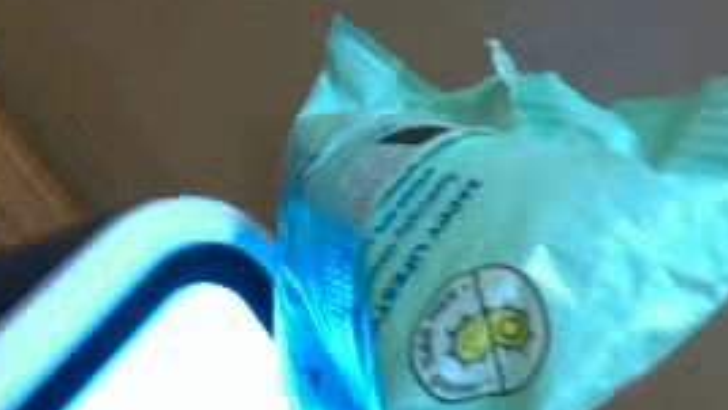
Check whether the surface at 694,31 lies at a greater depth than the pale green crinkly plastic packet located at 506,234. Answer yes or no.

yes

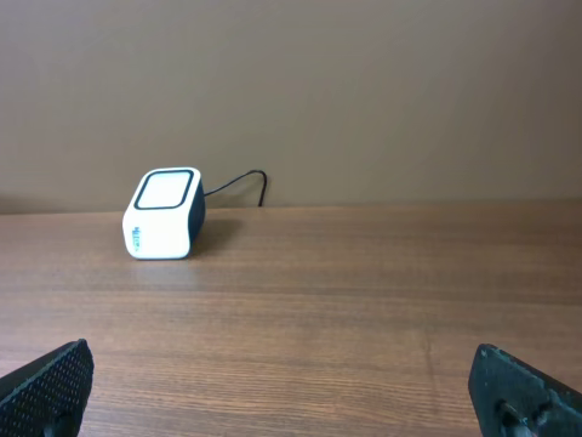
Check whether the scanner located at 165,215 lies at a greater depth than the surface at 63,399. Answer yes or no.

yes

